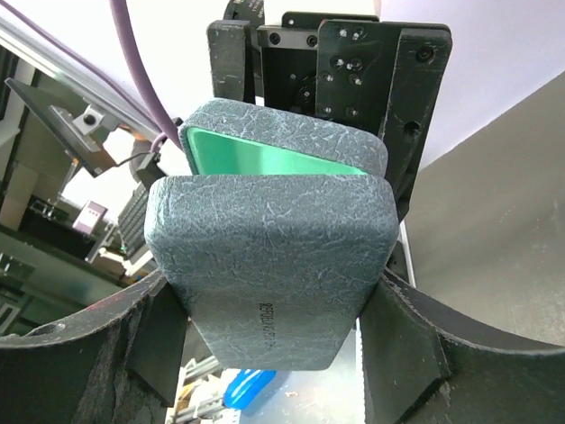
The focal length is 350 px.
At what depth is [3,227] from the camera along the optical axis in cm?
411.7

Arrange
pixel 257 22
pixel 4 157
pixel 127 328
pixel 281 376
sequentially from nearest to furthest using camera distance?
pixel 127 328 < pixel 257 22 < pixel 281 376 < pixel 4 157

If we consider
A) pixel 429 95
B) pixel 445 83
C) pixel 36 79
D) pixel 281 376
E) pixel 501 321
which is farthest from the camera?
pixel 36 79

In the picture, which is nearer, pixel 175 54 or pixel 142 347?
pixel 142 347

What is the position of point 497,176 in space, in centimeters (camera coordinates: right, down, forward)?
(34.0, -5.6, 55.2)

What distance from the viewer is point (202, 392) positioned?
0.934 metres

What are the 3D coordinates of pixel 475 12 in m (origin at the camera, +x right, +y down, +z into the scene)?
(0.312, -0.324, 0.564)

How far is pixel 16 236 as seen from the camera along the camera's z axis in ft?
13.351

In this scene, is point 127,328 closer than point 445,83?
Yes

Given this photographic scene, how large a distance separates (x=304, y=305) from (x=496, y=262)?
46.1cm

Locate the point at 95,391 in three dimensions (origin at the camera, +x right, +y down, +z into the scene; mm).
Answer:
(-35, 33, 65)

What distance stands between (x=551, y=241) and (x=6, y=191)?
15.782 ft

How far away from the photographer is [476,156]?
2.011 feet

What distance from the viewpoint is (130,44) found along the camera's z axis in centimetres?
14.8

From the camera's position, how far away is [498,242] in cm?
48.9

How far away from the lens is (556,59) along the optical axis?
0.588m

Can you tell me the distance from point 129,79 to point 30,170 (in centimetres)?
382.7

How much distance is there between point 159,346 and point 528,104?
27.16 inches

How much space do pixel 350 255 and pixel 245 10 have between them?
0.733 ft

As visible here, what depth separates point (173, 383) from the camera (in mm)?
111

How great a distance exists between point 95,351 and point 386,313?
73 mm

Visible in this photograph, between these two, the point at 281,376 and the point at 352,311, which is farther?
the point at 281,376

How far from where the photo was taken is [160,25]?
629mm
